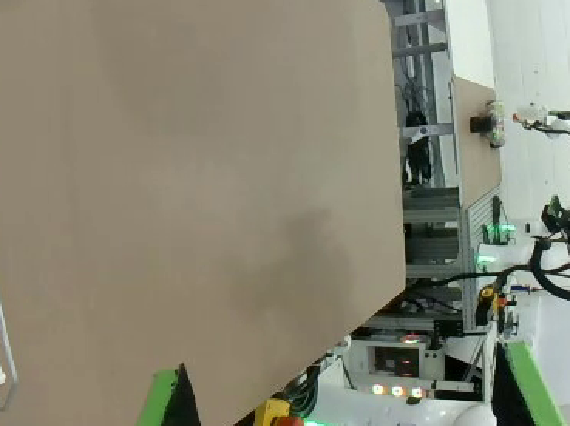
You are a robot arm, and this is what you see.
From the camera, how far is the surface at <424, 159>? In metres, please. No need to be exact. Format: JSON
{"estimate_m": 4.38}
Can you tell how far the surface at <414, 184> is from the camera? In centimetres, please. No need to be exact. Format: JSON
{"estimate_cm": 423}
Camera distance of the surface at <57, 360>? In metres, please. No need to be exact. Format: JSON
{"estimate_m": 0.41}
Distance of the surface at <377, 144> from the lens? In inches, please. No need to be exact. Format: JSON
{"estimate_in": 40}
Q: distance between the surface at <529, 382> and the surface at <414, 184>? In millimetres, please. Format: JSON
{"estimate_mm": 4220}
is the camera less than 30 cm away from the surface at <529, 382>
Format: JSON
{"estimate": true}
